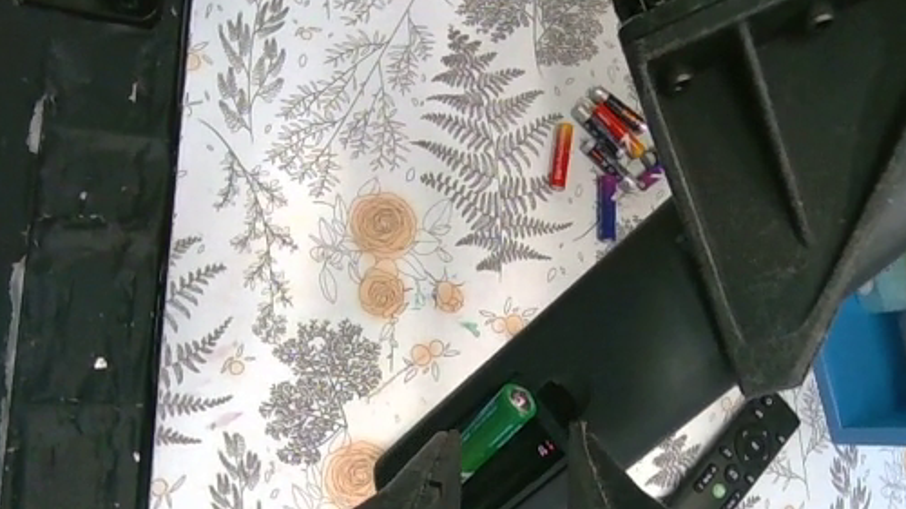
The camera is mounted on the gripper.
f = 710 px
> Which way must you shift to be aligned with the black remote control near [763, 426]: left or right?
Right.
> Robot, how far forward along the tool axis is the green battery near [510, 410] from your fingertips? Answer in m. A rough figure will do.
0.02 m.
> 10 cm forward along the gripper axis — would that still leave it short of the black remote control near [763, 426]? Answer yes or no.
Yes.
